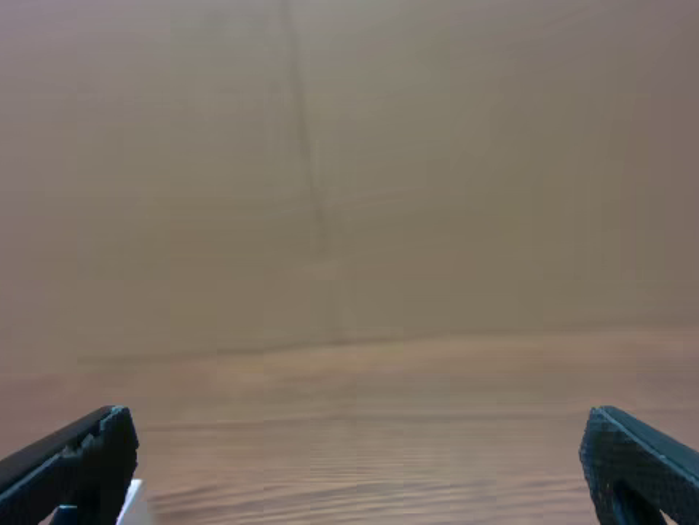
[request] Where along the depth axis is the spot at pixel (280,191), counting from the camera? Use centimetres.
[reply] 60.7 cm.
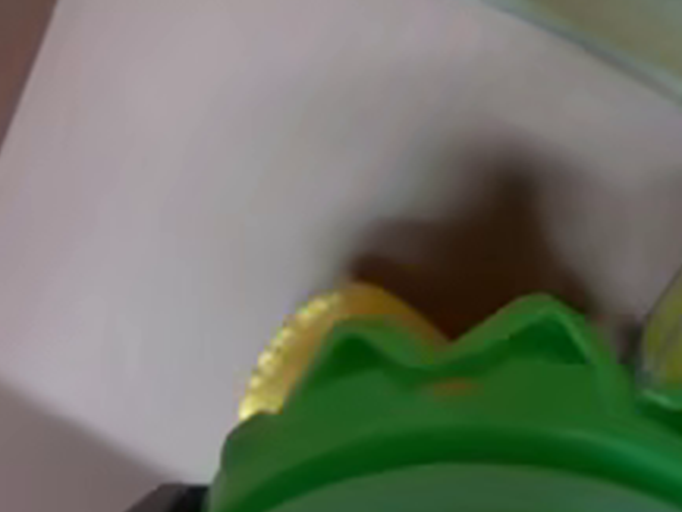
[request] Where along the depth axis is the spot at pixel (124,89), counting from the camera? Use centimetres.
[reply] 18.8 cm.
